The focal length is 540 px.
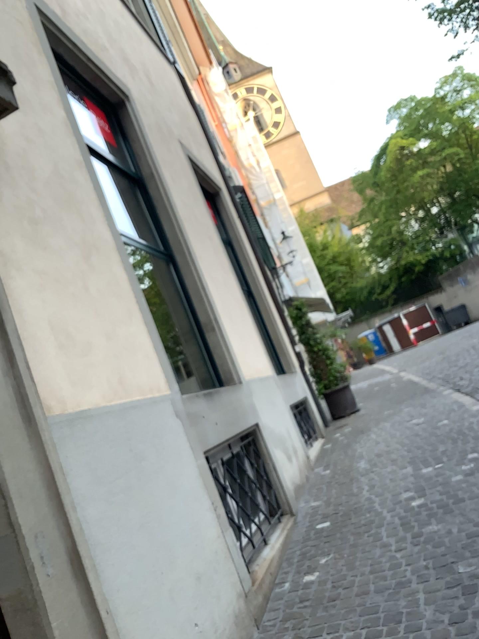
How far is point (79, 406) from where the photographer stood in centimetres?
236

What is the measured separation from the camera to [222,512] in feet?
11.1

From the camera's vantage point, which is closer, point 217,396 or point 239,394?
point 217,396

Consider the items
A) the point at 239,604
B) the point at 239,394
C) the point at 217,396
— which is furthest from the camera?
the point at 239,394

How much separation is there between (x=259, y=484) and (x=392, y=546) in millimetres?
1303

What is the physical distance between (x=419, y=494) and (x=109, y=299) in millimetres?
2694

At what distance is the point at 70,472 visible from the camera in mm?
2090

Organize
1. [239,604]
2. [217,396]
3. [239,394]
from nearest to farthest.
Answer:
[239,604] → [217,396] → [239,394]

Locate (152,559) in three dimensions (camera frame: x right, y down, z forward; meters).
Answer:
(-0.39, 1.07, 2.39)

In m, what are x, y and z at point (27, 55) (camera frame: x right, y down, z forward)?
(-1.39, -1.72, 3.54)

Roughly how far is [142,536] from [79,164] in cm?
230

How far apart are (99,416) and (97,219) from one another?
1.42 metres

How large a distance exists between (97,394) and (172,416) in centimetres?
74

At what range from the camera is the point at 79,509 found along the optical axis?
80.5 inches

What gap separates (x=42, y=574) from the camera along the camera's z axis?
5.87ft

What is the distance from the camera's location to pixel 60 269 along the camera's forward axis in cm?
270

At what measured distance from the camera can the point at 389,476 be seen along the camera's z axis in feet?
15.5

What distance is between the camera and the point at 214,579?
9.34ft

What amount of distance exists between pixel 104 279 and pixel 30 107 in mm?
1124

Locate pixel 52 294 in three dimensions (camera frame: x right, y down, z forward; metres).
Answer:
(-0.88, -0.11, 2.54)

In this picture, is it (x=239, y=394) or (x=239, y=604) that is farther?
(x=239, y=394)

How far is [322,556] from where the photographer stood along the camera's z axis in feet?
12.0
